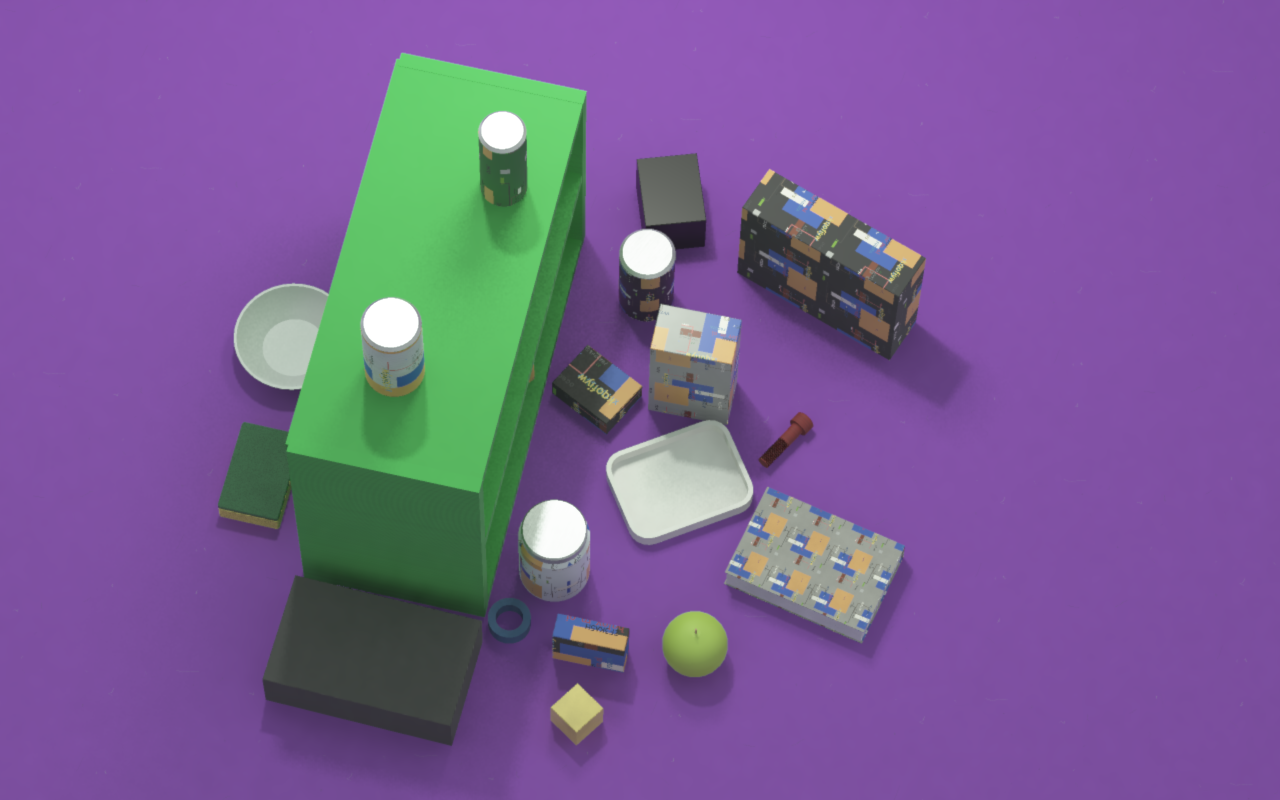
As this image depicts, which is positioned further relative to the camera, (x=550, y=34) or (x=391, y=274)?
(x=550, y=34)

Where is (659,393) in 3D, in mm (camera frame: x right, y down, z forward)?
(23, -8, 5266)

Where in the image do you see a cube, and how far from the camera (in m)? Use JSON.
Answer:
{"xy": [576, 714], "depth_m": 5.103}

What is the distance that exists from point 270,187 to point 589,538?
2.116ft

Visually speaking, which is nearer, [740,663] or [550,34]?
[740,663]

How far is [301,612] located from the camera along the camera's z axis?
5127 mm

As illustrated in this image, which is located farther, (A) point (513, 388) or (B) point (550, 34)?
(B) point (550, 34)

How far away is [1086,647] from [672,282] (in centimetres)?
65.1

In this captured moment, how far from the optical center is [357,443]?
4.899 m

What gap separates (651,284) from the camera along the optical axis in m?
5.269

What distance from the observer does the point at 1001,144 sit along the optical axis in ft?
17.951

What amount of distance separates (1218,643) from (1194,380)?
0.337 meters

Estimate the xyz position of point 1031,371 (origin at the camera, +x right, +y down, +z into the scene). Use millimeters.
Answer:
(466, -34, 5342)

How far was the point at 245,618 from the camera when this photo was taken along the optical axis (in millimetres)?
5193

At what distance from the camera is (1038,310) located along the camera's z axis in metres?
5.376

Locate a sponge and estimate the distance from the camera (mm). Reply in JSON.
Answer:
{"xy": [257, 477], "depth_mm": 5236}

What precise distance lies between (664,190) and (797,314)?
0.218 m

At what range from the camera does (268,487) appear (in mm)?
5230

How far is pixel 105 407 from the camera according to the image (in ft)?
17.404
